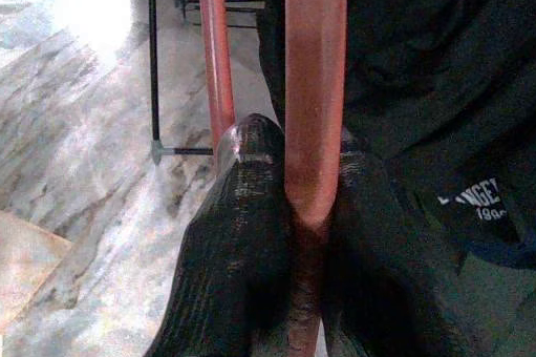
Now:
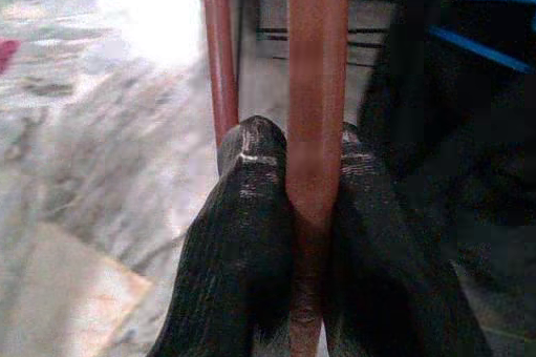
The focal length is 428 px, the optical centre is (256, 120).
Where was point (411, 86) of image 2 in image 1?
out of view
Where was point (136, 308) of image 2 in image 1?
[59, 267]
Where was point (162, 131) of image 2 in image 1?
[85, 100]
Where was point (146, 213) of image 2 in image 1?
[69, 178]
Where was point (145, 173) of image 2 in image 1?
[67, 140]
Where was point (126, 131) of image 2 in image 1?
[47, 102]
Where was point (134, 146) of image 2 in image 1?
[56, 115]
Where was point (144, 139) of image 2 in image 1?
[66, 108]
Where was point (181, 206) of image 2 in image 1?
[107, 169]
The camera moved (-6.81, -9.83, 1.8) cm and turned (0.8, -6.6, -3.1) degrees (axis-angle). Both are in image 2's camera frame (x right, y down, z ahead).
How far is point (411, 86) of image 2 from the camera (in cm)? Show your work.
Same point in image 1: out of view, so can't triangulate
Depth ≈ 49.4 cm
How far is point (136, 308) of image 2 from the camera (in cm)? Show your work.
Same point in image 1: (59, 267)
Lens distortion: small
Corrected for the turn = (59, 267) rotated by (-0.8, 6.6, 3.1) degrees = (108, 258)
Parallax in y = 258 - 308 = -50 px
Pixels from centre = 258 - 120 = 138 px
Depth = (focal length × move down - pixels from centre × move ahead) / parallax = (428 × (-9.83) - 138 × 1.8) / (-50) = (-4207.24 - 248.4) / (-50) = -4455.64 / (-50) = 89.1 cm
